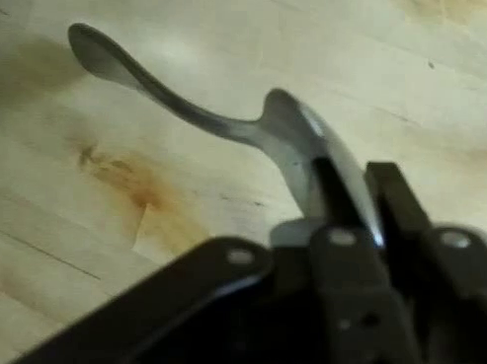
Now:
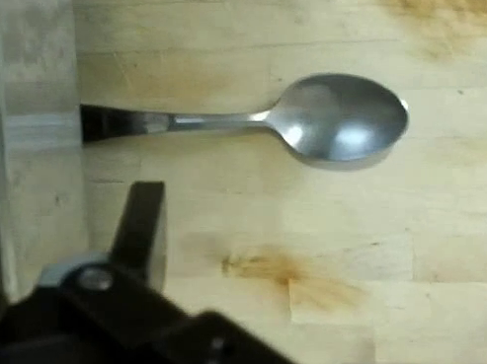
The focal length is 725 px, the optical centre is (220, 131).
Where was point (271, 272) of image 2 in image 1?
[130, 186]
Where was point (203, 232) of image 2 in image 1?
[74, 109]
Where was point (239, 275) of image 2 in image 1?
[94, 175]
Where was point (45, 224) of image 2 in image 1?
out of view
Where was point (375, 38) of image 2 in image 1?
out of view
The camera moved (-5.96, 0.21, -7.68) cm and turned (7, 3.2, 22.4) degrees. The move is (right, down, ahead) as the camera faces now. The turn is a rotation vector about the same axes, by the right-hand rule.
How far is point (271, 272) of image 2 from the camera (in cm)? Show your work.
Match in image 1: (130, 186)
Lens distortion: small
With the camera's turn undone = (130, 186) rotated by (-7, -3.2, -22.4) degrees = (133, 314)
Disparity in x = 133 − 271 = -138 px
Pixels from centre = 133 − 220 = -87 px
Depth = (focal length × move right − pixels from centre × move ahead) ÷ disparity = (725 × (-5.96) − (-87) × (-7.68)) ÷ (-138) = (-4321 − 668.16) ÷ (-138) = -4989.16 ÷ (-138) = 36.2 cm
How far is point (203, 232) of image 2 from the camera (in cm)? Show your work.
Match in image 1: (74, 109)
Lens distortion: small
With the camera's turn undone = (74, 109) rotated by (-7, -3.2, -22.4) degrees = (51, 262)
Disparity in x = 51 − 203 = -152 px
Pixels from centre = 51 − 220 = -169 px
Depth = (focal length × move right − pixels from centre × move ahead) ÷ disparity = (725 × (-5.96) − (-169) × (-7.68)) ÷ (-152) = (-4321 − 1297.92) ÷ (-152) = -5618.92 ÷ (-152) = 37.0 cm
